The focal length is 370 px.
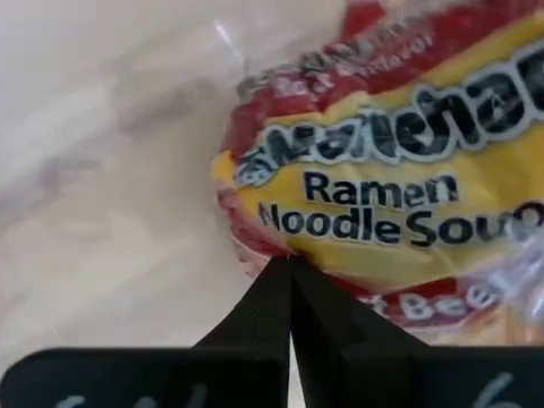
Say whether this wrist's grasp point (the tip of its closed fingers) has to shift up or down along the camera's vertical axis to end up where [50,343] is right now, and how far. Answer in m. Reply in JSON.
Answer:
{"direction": "down", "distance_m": 0.037}

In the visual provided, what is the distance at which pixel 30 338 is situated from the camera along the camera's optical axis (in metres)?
0.139

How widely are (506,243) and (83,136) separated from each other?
13.8 cm

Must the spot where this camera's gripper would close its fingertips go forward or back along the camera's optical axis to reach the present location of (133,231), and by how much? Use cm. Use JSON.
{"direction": "forward", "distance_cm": 3.2}

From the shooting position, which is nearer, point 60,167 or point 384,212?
point 384,212

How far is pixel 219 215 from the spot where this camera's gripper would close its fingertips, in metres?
0.050

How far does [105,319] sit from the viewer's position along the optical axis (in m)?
0.146

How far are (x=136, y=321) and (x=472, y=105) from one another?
5.58 inches

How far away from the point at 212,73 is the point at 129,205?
0.059 meters

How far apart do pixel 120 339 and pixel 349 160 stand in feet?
0.393

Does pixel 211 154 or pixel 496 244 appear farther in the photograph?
pixel 211 154

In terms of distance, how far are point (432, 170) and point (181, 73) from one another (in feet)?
0.300

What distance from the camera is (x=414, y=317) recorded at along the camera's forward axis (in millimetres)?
106

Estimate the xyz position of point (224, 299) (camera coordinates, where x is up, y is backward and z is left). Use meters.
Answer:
(-0.042, -0.159, 0.021)

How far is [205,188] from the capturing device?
145mm

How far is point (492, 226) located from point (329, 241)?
0.143ft

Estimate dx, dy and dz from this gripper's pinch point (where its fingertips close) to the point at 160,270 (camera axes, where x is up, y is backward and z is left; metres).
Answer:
(-0.008, -0.038, 0.052)

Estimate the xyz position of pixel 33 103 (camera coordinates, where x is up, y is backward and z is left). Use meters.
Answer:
(0.034, -0.121, 0.082)

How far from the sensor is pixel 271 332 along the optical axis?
0.062 m

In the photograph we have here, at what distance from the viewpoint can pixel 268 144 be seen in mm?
99

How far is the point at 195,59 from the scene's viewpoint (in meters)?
0.133

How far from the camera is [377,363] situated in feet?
0.159

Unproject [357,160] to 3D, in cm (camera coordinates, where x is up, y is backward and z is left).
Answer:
(1.1, -9.8, -2.2)

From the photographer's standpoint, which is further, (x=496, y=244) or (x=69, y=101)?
(x=69, y=101)

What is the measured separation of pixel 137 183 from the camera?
13.7cm
